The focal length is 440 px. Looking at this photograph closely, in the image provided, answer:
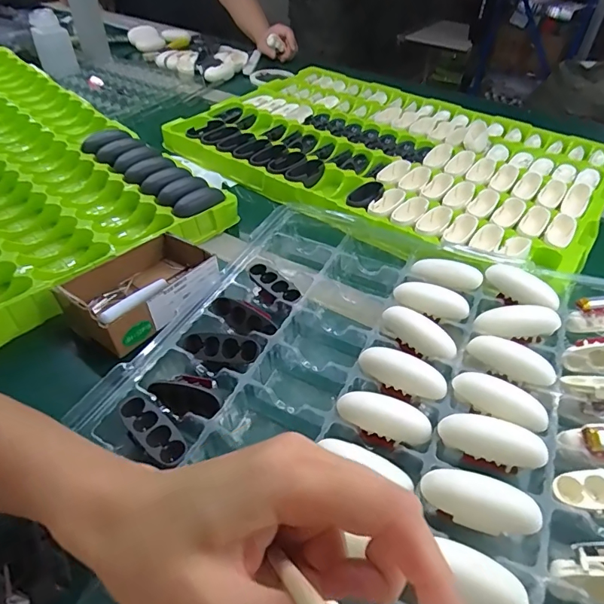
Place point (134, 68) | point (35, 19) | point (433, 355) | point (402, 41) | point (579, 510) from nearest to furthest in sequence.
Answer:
point (579, 510)
point (433, 355)
point (35, 19)
point (134, 68)
point (402, 41)

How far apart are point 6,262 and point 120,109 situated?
417mm

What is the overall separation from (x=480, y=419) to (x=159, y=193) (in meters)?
0.403

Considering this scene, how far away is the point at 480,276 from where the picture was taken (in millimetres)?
407

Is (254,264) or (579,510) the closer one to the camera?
(579,510)

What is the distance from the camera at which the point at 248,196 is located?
2.022ft

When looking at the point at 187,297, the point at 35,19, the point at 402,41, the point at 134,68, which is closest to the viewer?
the point at 187,297

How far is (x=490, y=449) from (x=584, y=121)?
6.621 ft

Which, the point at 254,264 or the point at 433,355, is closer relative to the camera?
the point at 433,355

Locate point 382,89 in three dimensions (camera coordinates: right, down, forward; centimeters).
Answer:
(15.2, -39.7, 82.0)

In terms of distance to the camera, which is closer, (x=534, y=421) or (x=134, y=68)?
(x=534, y=421)

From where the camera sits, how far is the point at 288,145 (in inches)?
25.58

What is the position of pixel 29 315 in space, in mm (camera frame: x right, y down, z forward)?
(-233, 12, 387)

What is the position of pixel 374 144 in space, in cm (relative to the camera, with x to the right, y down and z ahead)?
(10.9, -23.7, 66.1)

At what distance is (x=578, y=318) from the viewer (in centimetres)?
38.4

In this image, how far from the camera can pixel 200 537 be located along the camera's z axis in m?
0.132

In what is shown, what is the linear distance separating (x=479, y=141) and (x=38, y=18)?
763 mm

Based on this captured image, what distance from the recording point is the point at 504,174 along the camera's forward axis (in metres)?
0.610

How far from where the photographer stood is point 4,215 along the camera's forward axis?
19.56 inches

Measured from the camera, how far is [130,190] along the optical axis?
1.695 feet

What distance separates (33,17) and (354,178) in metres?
0.647

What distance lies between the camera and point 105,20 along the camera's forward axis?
1126 mm

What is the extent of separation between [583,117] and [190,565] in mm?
2213
